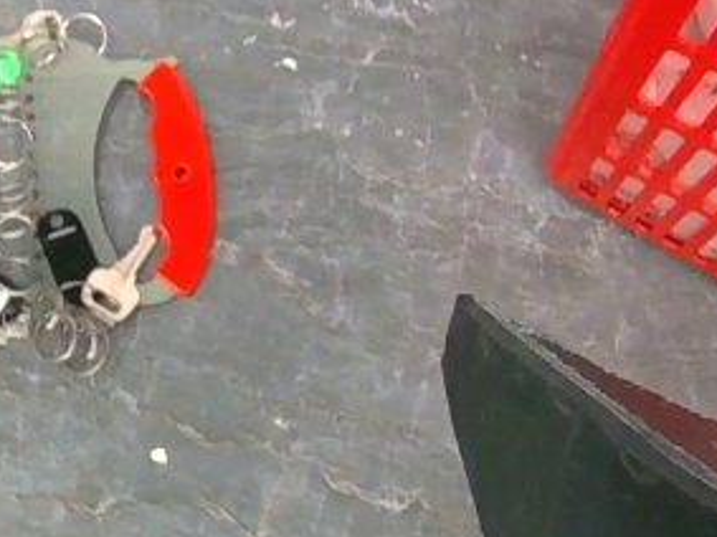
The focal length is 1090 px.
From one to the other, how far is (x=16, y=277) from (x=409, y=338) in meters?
0.182

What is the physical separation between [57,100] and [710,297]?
1.053 feet

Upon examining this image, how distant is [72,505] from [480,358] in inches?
14.32

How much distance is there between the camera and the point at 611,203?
52.6 cm

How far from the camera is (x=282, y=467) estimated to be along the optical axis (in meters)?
0.485

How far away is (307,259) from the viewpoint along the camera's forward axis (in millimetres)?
516

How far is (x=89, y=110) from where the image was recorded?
1.699 ft

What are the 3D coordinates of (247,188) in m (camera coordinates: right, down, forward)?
(-0.054, -0.038, 0.522)

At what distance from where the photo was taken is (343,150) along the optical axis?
53.6cm

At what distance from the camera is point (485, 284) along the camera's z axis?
0.526 meters

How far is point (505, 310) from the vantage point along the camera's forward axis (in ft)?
1.719

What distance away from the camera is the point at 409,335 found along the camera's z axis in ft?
1.681

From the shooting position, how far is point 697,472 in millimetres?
95

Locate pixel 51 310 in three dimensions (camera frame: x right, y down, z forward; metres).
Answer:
(-0.140, 0.019, 0.487)

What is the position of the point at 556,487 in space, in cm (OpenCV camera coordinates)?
(1.9, 2.2, 11.7)

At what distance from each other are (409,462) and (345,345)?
0.189 feet
